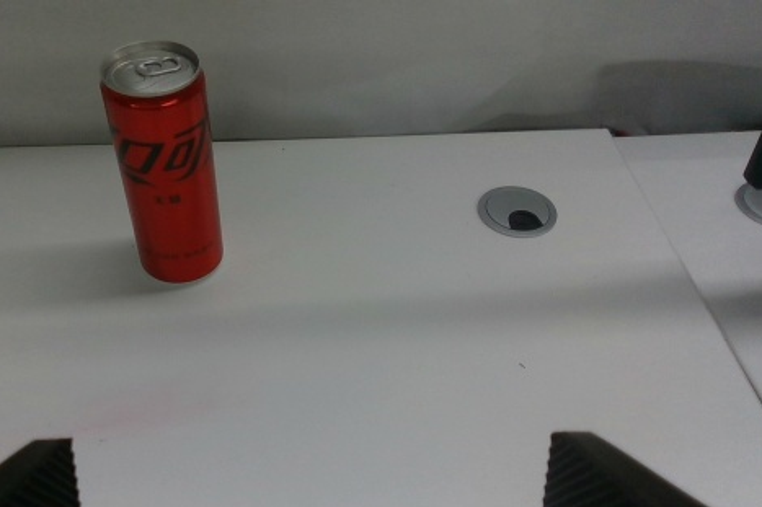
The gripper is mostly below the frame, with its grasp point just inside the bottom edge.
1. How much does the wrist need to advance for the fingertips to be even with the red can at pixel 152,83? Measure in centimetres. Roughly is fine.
31cm along the approach axis.
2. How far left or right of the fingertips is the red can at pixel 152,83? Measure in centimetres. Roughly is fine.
Roughly 8cm left for the red can at pixel 152,83.
